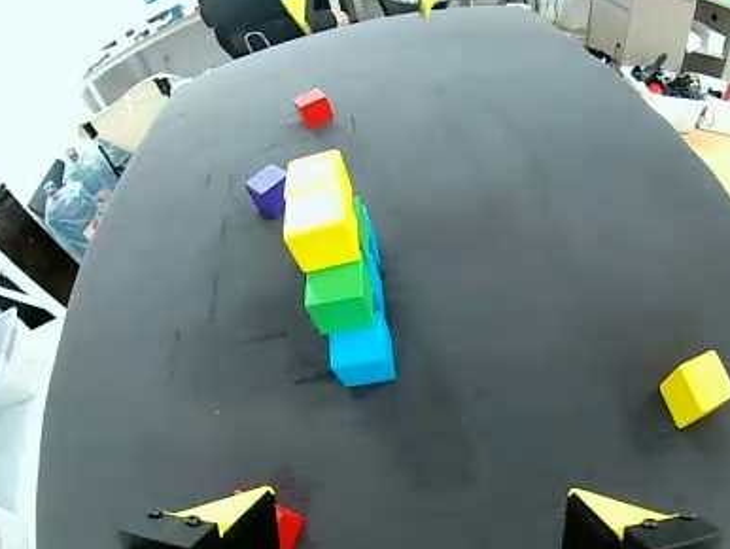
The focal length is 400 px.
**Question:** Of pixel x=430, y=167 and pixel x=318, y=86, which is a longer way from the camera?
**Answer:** pixel x=318, y=86

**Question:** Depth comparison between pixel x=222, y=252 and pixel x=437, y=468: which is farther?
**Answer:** pixel x=222, y=252

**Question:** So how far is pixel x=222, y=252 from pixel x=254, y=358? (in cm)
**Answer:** 11.4

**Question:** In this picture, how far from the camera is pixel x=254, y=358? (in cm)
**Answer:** 25.4

